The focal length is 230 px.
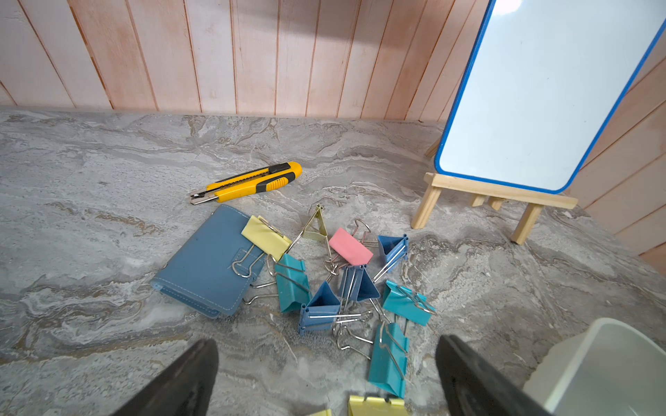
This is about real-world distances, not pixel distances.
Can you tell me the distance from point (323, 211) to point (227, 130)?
220 mm

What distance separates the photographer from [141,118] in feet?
1.209

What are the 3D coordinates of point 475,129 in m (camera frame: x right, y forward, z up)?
(0.179, 0.281, 0.094)

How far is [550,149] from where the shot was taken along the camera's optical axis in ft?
0.988

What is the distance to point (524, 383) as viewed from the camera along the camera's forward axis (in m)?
0.243

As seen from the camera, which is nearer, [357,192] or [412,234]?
[412,234]

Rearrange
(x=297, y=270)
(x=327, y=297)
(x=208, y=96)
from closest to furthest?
1. (x=327, y=297)
2. (x=297, y=270)
3. (x=208, y=96)

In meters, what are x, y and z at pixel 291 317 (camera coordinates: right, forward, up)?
(-0.035, 0.233, -0.098)

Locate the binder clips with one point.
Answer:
[320, 305]

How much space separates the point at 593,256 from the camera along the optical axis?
0.406m

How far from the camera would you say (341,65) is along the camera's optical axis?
0.473 m

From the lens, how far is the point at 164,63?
14.96 inches

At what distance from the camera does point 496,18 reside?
23.7 cm

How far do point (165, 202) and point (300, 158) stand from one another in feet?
0.653

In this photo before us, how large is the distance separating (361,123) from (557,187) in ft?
1.133

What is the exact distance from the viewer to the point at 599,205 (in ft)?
1.663

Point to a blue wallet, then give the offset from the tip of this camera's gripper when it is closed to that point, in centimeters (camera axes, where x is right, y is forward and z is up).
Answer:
(205, 266), offset (-11.7, 12.9, 0.2)

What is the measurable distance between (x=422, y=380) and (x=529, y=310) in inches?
7.44

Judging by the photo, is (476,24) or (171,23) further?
(476,24)
